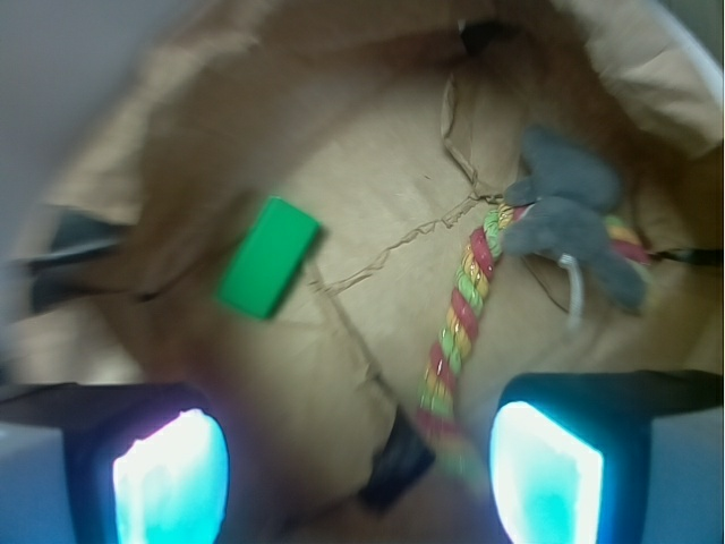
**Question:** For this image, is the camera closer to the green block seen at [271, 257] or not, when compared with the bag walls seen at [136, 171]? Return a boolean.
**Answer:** False

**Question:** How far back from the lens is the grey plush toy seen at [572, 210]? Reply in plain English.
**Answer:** It's 5.9 in away.

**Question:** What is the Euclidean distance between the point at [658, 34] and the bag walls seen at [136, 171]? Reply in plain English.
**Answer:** ~7.2 in

